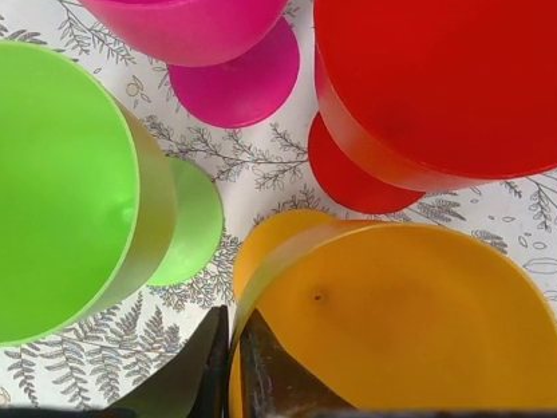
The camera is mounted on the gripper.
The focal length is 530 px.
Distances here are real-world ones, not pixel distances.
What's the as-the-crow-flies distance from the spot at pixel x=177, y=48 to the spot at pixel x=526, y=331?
5.2 in
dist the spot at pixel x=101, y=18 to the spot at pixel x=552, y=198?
9.7 in
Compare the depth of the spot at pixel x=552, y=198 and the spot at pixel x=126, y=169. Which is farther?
the spot at pixel x=552, y=198
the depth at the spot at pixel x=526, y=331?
5.4 in
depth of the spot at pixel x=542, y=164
5.2 in
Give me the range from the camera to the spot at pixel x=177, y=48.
6.8 in
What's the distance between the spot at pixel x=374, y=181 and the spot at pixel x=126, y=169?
5.3 in
